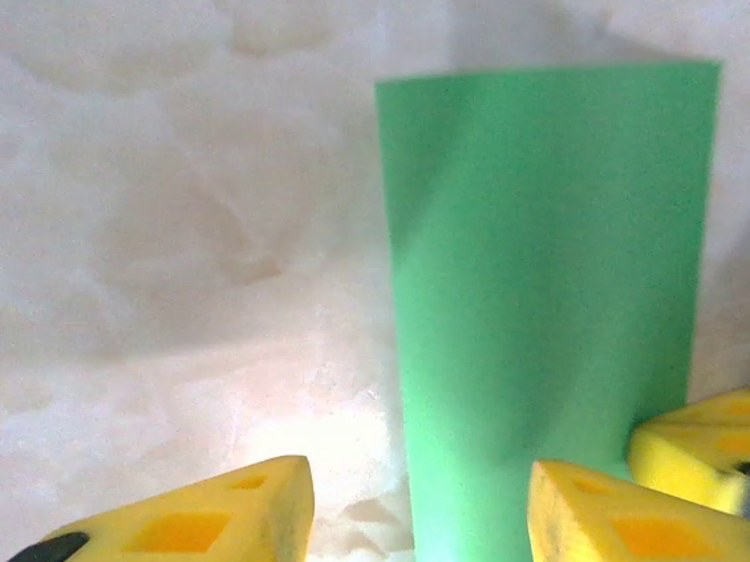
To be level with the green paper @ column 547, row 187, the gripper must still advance 49 mm.
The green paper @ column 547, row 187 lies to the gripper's right.
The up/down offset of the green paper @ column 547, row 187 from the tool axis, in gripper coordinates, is 41 mm up.
